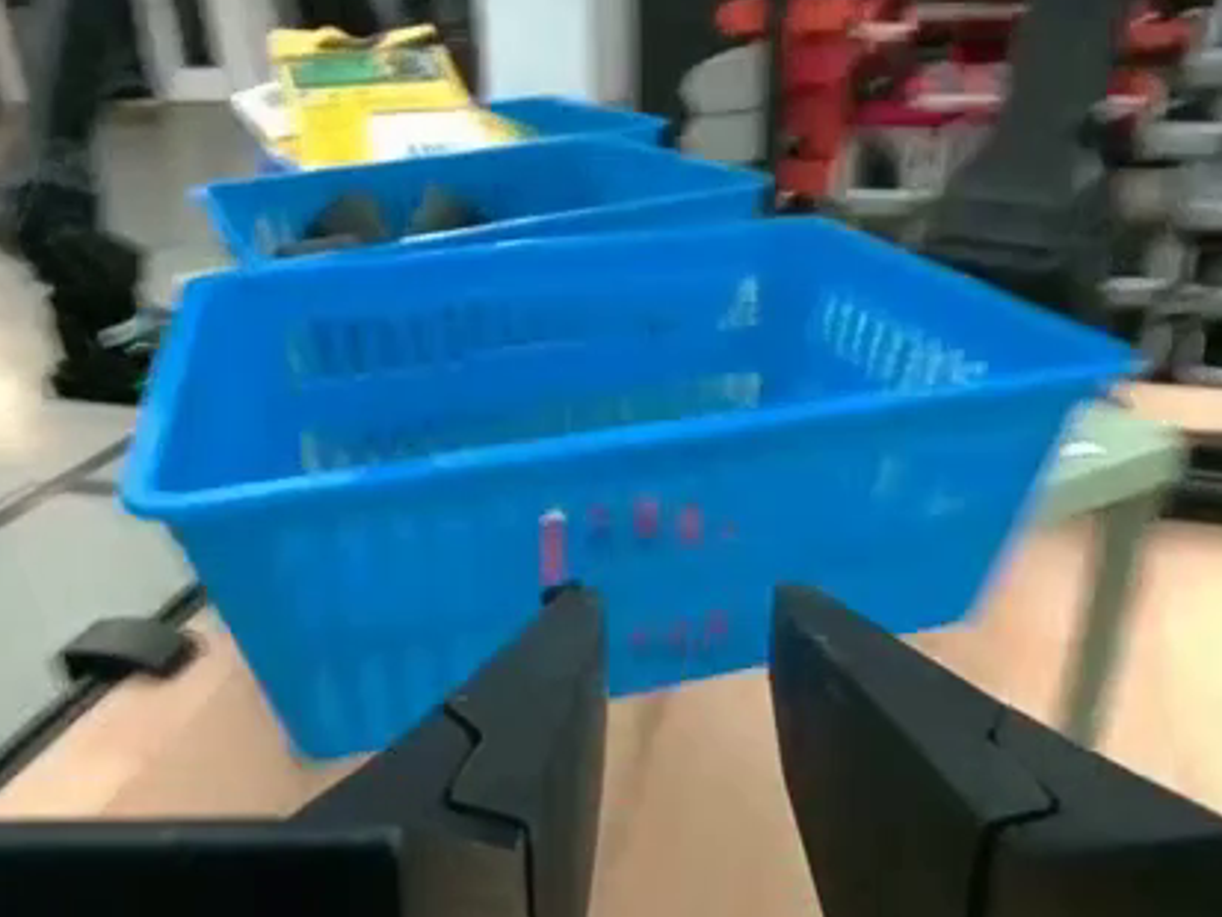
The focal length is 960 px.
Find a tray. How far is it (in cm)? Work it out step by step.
Position in the image: (616, 486)
Endpoints: (176, 532), (1110, 381)
Apparent span = √((1110 − 176)² + (532 − 381)²) = 946 px
Real span ≈ 14.4 cm
Distance = focal length × real span ÷ apparent span = 960 × 14.4 ÷ 946 = 14.6 cm
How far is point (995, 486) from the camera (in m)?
0.162
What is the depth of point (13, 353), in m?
3.176
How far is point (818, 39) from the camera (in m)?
2.230
